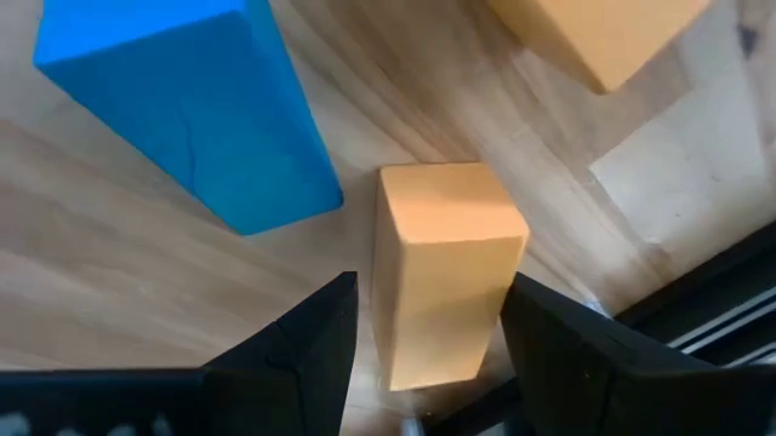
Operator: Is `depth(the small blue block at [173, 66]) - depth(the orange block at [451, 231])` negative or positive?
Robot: negative
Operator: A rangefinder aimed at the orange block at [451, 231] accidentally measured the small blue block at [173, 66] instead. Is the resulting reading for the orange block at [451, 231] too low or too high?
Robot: too low
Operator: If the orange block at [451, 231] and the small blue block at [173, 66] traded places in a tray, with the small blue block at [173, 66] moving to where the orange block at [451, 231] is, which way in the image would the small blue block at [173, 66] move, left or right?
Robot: right
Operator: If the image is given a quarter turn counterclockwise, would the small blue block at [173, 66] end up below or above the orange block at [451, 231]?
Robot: below
